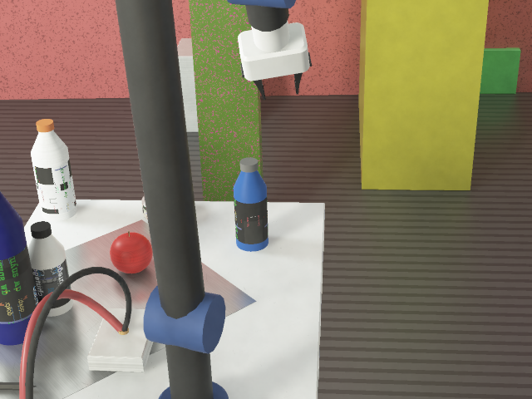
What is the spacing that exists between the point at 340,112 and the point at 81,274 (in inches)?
112.31

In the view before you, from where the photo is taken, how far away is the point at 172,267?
100.9 centimetres

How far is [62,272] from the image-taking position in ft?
4.44

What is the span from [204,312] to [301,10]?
9.429 ft

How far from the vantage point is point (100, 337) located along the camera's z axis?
4.208 ft

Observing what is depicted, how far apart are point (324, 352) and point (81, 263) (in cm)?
105.2

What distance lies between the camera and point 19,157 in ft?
11.42

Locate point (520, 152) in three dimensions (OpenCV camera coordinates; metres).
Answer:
(0.978, -0.180, 3.394)

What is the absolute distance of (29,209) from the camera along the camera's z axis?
3.12 m

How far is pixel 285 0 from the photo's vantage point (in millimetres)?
1084

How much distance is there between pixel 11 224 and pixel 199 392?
36.5cm

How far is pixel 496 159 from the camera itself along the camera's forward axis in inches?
131.96

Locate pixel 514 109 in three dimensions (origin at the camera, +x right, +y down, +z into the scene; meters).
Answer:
(1.051, -0.382, 3.747)

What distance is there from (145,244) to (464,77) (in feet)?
5.83

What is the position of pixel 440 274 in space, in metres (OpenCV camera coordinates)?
(0.531, 0.229, 2.696)

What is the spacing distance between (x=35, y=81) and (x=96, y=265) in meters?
2.64

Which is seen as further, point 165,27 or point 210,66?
point 210,66

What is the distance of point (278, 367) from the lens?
4.123 feet

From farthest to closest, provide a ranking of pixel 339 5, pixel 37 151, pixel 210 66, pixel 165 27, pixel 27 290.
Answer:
pixel 339 5 > pixel 210 66 > pixel 37 151 > pixel 27 290 > pixel 165 27

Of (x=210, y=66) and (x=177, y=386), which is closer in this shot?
(x=177, y=386)

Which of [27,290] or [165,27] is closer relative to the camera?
[165,27]

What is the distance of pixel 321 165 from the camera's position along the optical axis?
3.35 m

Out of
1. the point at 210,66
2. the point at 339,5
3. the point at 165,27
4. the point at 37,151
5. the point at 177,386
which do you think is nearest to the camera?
the point at 165,27
